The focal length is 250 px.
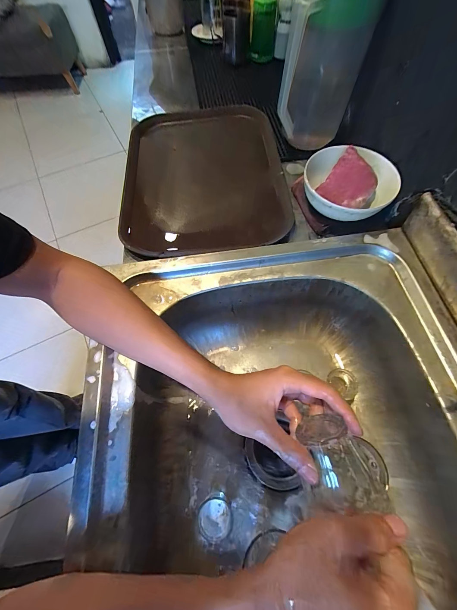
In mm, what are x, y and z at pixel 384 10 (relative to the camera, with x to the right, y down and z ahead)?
(222, -420, 356)

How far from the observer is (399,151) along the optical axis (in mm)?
399

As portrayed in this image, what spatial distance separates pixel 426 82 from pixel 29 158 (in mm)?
2195

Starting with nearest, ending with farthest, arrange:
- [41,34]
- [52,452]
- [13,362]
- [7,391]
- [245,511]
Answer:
[245,511] → [7,391] → [52,452] → [13,362] → [41,34]

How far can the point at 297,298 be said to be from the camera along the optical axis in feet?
1.422

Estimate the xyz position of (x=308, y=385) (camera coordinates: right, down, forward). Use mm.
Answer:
(80, 81, 250)

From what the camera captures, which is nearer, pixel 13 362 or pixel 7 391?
pixel 7 391

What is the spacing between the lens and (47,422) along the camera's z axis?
74.2cm

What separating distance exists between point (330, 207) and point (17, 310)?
168.7cm

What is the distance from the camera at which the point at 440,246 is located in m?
0.332

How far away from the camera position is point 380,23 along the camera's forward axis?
0.378 meters

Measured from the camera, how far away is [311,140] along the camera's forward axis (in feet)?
1.740

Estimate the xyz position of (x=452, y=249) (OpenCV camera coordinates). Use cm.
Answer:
(28.0, -7.0, 31.1)

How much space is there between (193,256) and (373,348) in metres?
0.323

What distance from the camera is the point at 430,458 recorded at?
12.44 inches

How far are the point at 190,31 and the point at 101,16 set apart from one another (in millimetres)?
1767

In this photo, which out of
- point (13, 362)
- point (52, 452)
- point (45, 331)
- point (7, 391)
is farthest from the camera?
point (45, 331)

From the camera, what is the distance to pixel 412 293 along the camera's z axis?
1.186 feet

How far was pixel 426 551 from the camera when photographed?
0.318m

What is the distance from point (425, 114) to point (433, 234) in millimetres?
171

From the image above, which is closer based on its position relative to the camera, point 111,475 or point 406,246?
point 111,475

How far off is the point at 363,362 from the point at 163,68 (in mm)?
1150

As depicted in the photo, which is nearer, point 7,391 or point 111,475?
point 111,475
